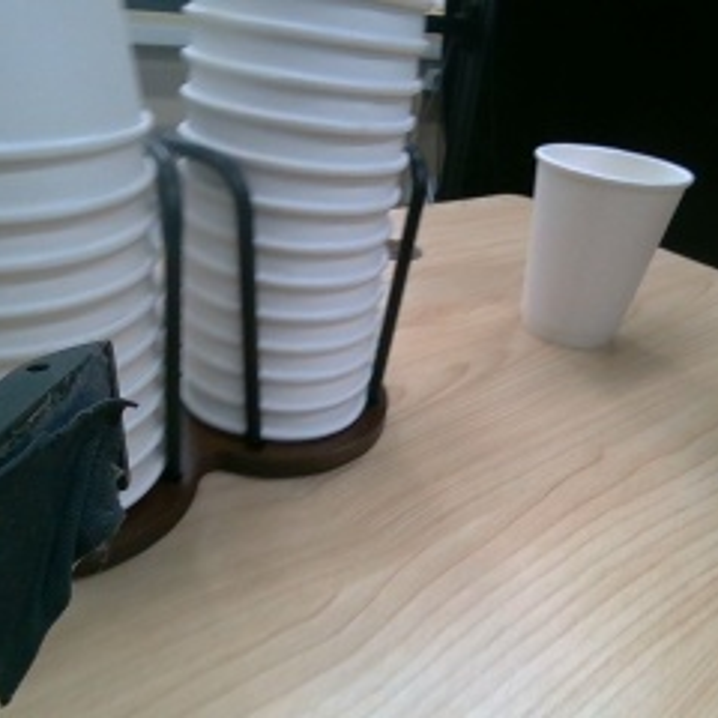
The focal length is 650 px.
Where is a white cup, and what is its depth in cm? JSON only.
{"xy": [605, 189], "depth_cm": 35.0}
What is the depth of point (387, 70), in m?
0.215
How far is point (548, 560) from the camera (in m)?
0.249
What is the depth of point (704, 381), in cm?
38.9
